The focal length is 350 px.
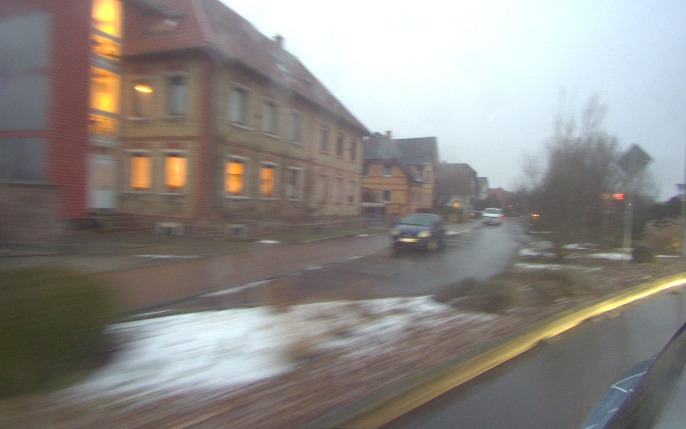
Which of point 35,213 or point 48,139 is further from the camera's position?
point 48,139

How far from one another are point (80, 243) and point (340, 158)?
16.1 m

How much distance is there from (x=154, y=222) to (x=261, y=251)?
6419mm

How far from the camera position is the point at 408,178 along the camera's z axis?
37.6m

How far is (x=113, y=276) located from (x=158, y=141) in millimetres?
9191

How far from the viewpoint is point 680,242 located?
12489mm

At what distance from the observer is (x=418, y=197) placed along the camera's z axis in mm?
40782

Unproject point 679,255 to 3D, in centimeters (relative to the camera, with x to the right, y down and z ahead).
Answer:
(1046, 134, 1090)

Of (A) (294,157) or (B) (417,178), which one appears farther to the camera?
(B) (417,178)

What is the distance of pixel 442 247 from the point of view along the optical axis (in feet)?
49.2

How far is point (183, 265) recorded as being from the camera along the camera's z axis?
8.12 m

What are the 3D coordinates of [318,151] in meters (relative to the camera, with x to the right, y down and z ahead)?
(-1.22, -3.47, 21.59)

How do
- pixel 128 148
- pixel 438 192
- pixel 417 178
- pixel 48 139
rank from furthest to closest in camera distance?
pixel 438 192
pixel 417 178
pixel 128 148
pixel 48 139

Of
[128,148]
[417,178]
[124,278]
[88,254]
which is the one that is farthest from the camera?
[417,178]

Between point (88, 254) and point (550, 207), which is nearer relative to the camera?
point (88, 254)

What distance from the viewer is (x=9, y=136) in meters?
13.9

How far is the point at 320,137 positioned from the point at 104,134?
1119cm

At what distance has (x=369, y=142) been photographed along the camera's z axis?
4154 cm

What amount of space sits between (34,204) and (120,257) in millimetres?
2922

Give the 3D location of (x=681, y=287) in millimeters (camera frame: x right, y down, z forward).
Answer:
(6484, 1413, 6709)

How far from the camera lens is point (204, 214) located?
13.8m

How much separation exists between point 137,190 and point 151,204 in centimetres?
90

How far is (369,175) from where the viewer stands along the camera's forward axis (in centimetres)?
4043
